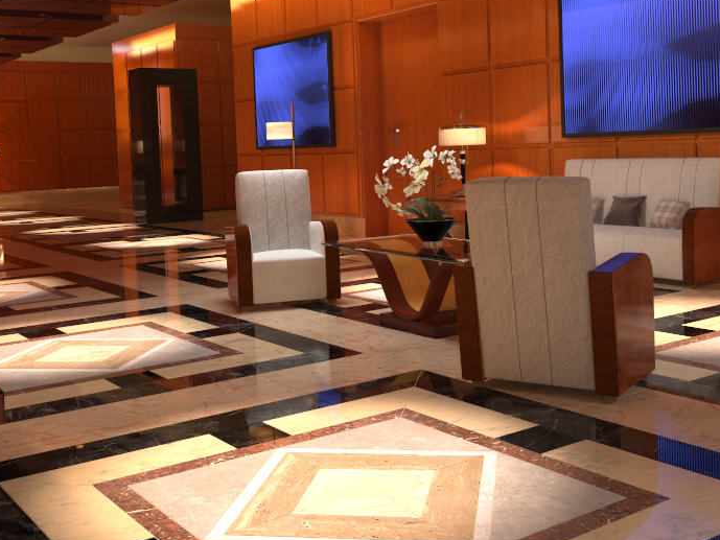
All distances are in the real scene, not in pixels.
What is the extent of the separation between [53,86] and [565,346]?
77.6ft

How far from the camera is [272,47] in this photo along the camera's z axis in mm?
12560

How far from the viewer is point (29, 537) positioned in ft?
9.32

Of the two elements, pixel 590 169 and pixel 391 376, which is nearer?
pixel 391 376

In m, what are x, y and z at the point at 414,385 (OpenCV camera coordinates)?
(0.25, 0.54, 4.37)

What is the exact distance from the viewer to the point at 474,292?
4.14m

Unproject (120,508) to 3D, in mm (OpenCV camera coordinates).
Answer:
(-760, 753, 3036)

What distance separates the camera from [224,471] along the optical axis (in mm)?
3328

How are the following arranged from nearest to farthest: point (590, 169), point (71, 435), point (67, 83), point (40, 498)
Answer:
point (40, 498), point (71, 435), point (590, 169), point (67, 83)

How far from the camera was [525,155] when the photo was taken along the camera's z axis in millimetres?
8913

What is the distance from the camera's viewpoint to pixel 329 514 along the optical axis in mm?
2909

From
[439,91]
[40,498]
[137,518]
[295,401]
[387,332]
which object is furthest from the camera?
[439,91]

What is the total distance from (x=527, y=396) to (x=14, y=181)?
2310 cm

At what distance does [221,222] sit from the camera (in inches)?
576

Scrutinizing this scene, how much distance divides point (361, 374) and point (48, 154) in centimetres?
2255

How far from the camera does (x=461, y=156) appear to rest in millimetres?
8771

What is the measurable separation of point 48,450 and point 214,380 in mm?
1093

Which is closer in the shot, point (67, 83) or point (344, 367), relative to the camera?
point (344, 367)

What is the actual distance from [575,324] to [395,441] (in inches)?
37.0

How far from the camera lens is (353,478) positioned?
3199 mm

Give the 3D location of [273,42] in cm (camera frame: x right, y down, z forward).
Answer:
(-120, -315, 1263)

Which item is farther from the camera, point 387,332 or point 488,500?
point 387,332

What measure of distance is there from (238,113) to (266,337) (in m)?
8.61
